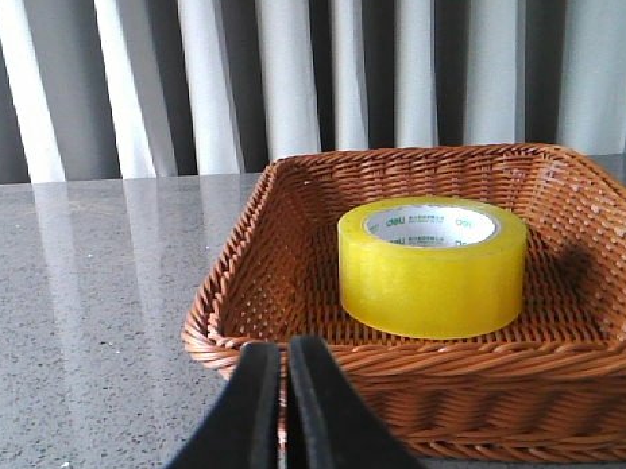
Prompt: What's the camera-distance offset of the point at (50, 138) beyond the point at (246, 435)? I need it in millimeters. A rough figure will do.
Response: 693

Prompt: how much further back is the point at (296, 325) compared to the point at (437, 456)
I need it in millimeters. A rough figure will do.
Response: 101

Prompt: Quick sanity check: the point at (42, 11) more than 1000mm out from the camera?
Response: No

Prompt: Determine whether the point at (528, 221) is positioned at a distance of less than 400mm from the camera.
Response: No

